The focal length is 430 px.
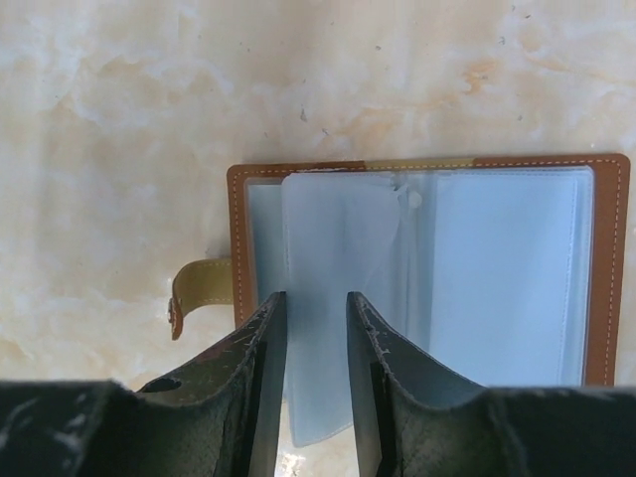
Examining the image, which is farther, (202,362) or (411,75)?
(411,75)

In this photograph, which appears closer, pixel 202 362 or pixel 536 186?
pixel 202 362

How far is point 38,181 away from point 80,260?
43mm

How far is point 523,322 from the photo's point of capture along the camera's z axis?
0.555ft

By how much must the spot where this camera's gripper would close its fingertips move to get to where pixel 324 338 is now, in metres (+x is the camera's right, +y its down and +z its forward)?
(0.003, 0.019, 0.023)

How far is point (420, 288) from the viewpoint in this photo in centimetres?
17.6

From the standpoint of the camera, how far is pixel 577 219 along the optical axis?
0.160m

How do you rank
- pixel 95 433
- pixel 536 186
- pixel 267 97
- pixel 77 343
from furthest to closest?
pixel 77 343 > pixel 267 97 > pixel 536 186 > pixel 95 433

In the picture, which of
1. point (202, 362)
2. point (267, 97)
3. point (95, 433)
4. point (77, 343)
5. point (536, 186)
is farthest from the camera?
point (77, 343)

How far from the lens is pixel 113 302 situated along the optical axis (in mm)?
213

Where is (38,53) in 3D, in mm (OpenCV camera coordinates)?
(-129, -86, 200)

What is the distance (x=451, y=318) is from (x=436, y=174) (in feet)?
0.194

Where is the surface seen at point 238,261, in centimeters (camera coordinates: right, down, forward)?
(-3.6, 1.1, 19.5)

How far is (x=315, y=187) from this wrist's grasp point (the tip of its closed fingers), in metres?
0.048

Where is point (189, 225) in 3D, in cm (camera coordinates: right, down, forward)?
(-5.9, -0.6, 20.0)

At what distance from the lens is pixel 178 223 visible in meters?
0.200

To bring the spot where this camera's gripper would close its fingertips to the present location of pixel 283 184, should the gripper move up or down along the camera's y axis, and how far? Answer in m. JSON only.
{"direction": "up", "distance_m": 0.044}

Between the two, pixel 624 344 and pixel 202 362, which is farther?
pixel 624 344

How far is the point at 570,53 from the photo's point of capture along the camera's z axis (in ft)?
0.527

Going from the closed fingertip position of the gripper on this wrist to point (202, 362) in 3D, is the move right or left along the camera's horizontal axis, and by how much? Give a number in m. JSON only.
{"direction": "left", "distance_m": 0.023}

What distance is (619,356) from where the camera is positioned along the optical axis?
17.4 centimetres

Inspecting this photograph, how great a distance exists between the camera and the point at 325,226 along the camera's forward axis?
0.172 m

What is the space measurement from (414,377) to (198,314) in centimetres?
14.9

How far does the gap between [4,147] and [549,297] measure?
257mm

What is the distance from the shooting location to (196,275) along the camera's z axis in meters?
0.188

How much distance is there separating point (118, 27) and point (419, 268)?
16.8cm

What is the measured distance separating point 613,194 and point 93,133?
8.80 inches
